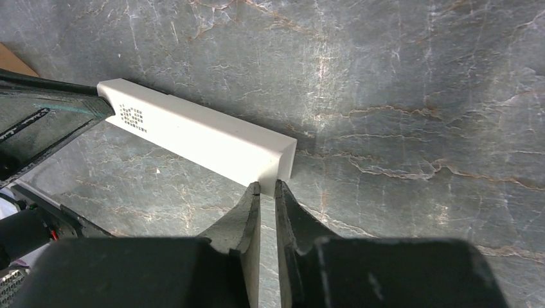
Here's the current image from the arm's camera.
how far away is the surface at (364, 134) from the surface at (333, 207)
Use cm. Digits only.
4.9

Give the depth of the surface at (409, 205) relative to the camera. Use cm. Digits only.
13.9

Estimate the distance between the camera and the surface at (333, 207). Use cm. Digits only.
16.2

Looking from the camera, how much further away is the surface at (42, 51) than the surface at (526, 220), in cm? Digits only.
15.1

